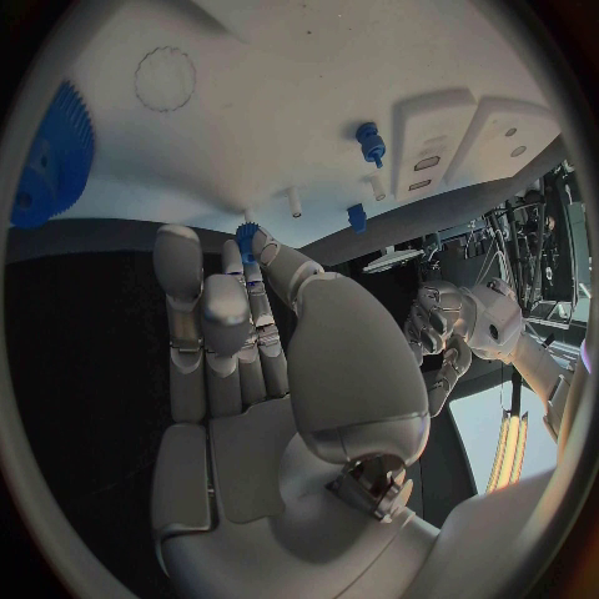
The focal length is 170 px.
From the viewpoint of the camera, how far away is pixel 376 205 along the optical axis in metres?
0.187

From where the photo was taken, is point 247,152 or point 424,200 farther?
point 424,200

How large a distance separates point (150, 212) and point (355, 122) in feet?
0.462

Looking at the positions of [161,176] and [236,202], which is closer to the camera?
[161,176]

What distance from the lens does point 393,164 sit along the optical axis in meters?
0.109

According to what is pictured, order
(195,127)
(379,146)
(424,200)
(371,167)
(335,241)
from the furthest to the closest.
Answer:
1. (335,241)
2. (424,200)
3. (371,167)
4. (379,146)
5. (195,127)

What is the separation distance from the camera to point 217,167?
80 mm

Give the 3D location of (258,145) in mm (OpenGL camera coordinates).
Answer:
(-19, 67, -76)

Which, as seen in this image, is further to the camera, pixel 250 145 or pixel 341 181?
pixel 341 181

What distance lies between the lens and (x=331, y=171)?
11.2cm

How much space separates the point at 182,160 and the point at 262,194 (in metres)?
0.065

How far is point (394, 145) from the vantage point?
88mm

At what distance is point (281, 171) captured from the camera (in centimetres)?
10.1

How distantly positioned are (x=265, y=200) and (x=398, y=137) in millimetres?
107

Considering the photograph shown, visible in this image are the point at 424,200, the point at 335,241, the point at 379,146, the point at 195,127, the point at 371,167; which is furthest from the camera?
the point at 335,241

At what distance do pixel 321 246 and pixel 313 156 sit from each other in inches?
9.82

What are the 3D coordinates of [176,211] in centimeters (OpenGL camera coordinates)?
(-8.8, 5.3, -10.1)

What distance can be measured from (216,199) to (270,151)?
5.0 cm

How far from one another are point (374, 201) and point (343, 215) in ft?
0.138

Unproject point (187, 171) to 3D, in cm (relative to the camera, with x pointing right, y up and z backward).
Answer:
(-6.1, 5.8, -7.3)

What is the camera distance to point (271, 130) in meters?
0.069

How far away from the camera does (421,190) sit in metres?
0.145

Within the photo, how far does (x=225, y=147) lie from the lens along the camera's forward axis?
7.0cm
